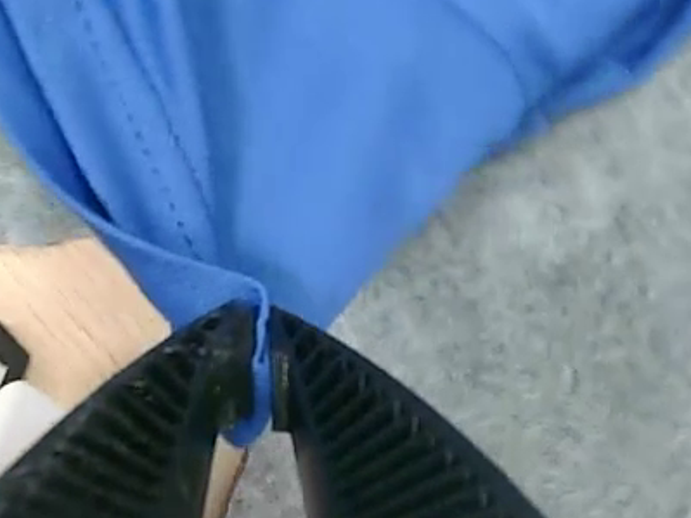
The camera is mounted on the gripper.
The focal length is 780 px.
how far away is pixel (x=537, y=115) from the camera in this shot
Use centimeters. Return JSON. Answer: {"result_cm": 20.6}
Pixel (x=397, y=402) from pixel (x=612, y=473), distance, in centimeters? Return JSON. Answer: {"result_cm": 16.4}
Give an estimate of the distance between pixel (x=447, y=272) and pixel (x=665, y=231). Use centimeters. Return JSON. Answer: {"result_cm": 6.2}
